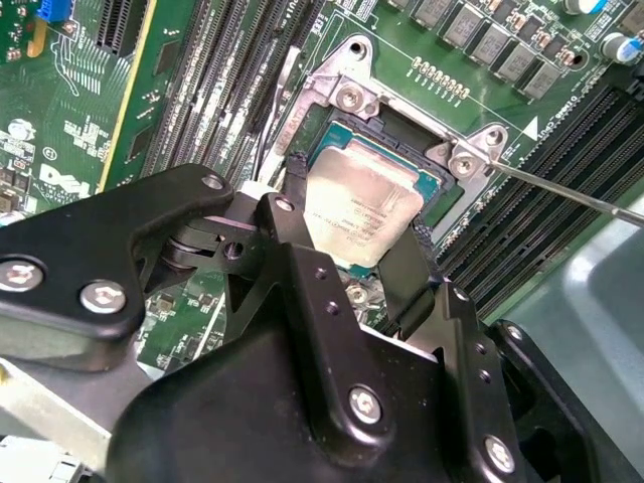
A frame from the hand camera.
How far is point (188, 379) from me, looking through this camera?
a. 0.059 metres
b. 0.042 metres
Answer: a
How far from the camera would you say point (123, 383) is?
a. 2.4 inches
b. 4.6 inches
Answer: a
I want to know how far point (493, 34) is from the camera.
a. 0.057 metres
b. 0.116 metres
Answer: b
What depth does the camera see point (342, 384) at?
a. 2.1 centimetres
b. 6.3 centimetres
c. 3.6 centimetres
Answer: b
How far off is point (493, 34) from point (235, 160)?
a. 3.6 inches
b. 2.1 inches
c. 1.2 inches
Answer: a
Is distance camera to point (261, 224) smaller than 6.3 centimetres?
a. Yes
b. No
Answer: b
